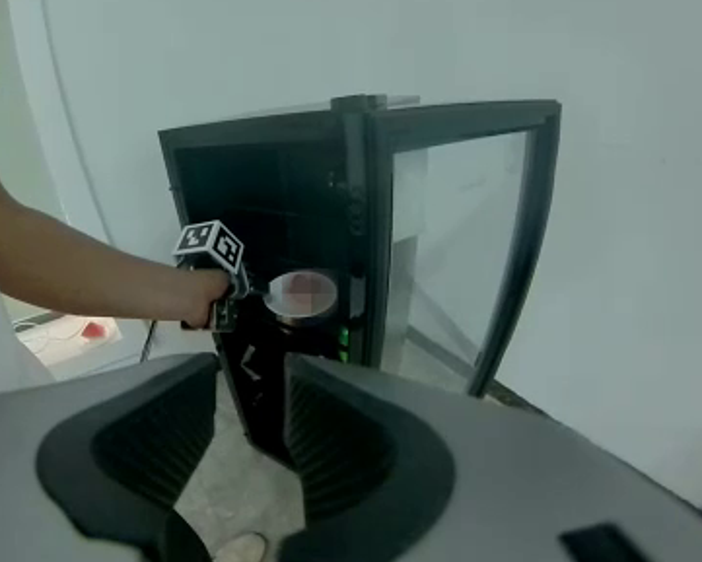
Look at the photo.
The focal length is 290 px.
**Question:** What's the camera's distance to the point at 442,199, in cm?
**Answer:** The depth is 37.4 cm.

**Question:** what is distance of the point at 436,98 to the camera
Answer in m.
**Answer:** Looks like 0.816 m.

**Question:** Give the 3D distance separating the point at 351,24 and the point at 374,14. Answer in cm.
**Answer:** roughly 11.0 cm

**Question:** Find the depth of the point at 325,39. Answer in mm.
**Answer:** Depth: 848 mm.

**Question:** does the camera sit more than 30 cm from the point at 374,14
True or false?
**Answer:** True.

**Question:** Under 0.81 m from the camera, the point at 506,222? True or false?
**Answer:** True.

